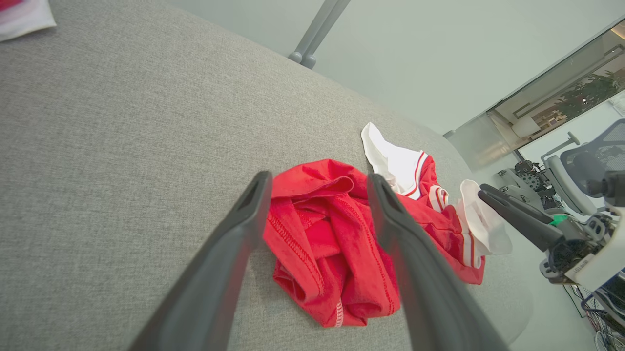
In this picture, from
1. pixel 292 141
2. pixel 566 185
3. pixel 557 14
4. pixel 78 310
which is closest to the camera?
pixel 78 310

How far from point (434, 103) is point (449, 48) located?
0.26 meters

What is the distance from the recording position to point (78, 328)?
0.11 metres

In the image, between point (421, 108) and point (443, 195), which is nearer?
point (443, 195)

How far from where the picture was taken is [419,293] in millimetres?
59

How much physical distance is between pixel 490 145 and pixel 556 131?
3.139 feet

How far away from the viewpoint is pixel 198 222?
0.17 m

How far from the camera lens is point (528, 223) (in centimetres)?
24.7

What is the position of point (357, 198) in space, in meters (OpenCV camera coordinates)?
(0.046, 0.031, 0.239)

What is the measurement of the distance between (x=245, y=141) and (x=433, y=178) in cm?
30.4

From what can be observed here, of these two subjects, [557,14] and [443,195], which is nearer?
[443,195]

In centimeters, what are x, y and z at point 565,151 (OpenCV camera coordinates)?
(190.1, -12.1, 169.3)

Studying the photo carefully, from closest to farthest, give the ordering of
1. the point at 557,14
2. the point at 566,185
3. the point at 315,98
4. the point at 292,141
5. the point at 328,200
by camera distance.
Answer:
the point at 328,200, the point at 292,141, the point at 315,98, the point at 557,14, the point at 566,185

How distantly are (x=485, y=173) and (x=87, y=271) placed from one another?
2.34 m

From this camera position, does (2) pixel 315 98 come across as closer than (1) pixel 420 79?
Yes

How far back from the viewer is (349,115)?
373 millimetres

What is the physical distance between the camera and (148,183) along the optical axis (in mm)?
162

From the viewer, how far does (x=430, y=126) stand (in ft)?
3.63

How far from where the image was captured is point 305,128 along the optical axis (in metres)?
0.29

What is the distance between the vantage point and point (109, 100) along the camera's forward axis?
0.566ft

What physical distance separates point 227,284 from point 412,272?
0.164 feet

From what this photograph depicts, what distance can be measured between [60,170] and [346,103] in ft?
1.16

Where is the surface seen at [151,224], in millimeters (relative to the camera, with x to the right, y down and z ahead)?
(-104, 37, 152)
